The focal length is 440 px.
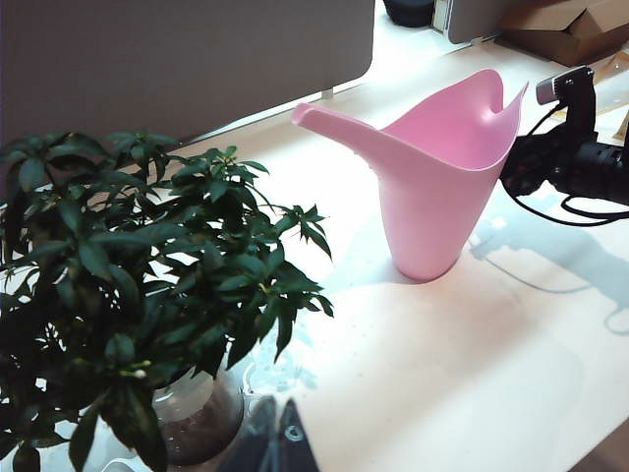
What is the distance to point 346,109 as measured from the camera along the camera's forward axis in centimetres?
86.6

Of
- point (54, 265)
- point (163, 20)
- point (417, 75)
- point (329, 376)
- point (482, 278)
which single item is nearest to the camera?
point (54, 265)

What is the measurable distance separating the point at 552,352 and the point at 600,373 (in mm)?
49

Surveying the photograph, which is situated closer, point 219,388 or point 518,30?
point 219,388

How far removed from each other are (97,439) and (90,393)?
0.333 meters

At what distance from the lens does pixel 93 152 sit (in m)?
0.229

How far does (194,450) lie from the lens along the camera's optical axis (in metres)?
0.413

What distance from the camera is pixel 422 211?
45.7 cm

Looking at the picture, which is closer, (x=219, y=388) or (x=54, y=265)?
(x=54, y=265)

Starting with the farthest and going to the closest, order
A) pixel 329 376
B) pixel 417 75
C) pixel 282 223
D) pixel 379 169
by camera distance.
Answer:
pixel 417 75 → pixel 329 376 → pixel 379 169 → pixel 282 223

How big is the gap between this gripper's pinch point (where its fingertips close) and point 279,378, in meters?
0.409

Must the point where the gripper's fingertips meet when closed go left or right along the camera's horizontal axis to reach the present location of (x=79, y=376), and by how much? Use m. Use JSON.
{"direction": "left", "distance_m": 0.083}

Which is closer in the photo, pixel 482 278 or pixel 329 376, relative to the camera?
pixel 329 376

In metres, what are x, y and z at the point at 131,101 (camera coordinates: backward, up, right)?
(-0.703, 0.212, -0.300)

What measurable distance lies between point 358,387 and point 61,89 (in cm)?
57.9

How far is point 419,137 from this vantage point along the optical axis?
50.6 cm

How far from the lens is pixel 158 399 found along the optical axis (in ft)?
1.085

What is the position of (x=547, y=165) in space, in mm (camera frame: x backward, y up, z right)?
(-478, 76, 240)

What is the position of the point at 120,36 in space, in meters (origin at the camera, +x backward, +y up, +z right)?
(-0.638, 0.285, -0.288)

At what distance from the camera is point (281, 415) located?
1.499 feet

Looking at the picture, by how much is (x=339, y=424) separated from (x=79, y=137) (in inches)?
13.94

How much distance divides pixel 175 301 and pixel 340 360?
12.14 inches

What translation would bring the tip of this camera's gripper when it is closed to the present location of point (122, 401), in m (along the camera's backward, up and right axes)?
(-0.079, -0.026, -0.069)

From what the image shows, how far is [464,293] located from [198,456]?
348 mm

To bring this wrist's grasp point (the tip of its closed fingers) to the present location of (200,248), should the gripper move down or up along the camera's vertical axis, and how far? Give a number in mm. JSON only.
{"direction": "up", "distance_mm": 32}

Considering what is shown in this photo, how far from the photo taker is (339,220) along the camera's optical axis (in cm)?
65.2

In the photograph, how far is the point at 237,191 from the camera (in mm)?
265
